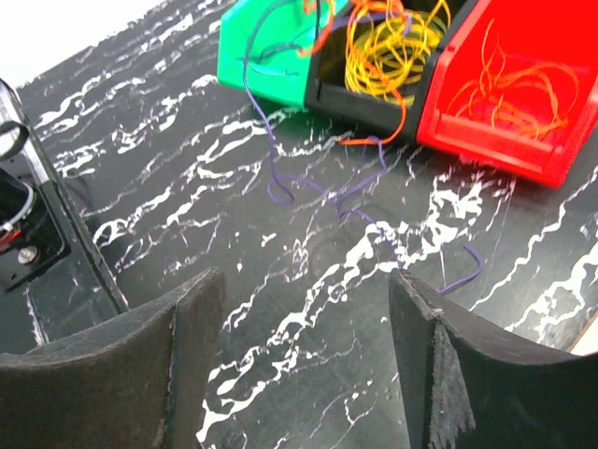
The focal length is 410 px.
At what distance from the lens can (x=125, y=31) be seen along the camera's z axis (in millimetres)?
648

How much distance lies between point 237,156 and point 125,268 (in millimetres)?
156

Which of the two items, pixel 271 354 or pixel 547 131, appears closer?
pixel 271 354

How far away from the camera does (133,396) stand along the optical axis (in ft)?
0.259

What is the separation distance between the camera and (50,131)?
0.545m

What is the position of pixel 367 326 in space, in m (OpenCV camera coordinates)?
(0.052, 0.076, 0.299)

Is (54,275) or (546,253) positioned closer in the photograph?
(546,253)

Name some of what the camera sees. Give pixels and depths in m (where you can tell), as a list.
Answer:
- red bin (527, 161): 0.299 m
- black bin (349, 96): 0.375 m
- purple cable (340, 196)

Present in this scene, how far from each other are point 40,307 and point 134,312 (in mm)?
360

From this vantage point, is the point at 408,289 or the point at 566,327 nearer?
the point at 408,289

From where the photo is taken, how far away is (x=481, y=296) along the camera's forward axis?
0.289 metres

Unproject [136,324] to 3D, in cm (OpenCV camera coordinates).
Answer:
(-3.6, 2.2, 9.2)

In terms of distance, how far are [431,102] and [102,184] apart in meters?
0.357

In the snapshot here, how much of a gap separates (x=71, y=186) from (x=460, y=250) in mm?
422

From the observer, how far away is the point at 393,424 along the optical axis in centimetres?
26.0

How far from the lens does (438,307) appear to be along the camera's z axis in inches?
3.89

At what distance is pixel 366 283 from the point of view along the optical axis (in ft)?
1.044

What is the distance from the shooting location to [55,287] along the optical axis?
1.322 ft
